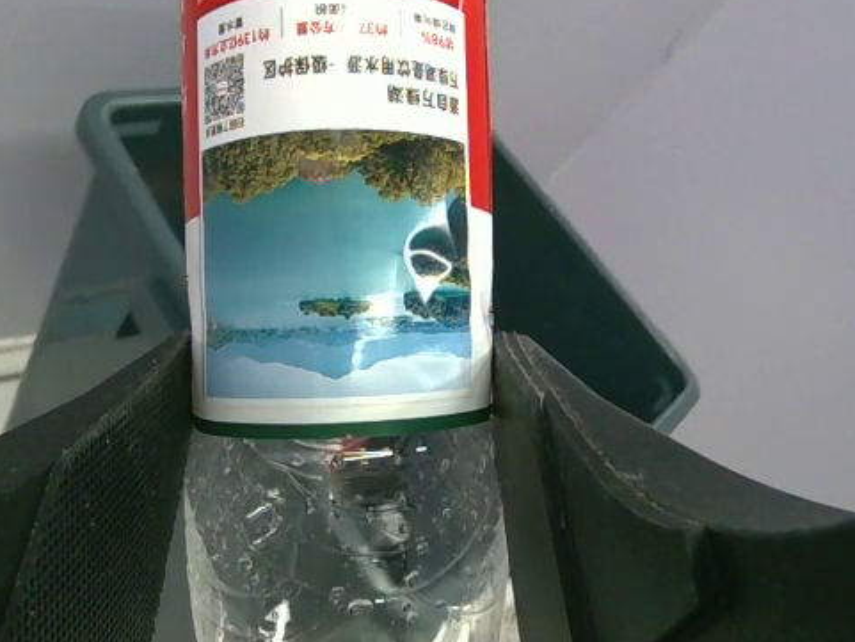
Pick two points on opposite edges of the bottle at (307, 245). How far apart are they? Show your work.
Actual size ≈ 5.3 cm
Endpoints: (187, 247), (491, 243)
Apparent size = √((491 - 187)² + (247 - 243)²) = 304 px
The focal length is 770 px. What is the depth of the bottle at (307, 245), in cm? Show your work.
Distance = focal length · actual size / apparent size = 770 · 5.3 / 304 = 13.4 cm
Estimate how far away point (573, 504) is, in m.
0.088
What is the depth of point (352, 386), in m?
0.119
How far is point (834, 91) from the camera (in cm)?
75.9
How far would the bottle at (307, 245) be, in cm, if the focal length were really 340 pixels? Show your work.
Distance = focal length · actual size / apparent size = 340 · 5.3 / 304 = 5.9 cm
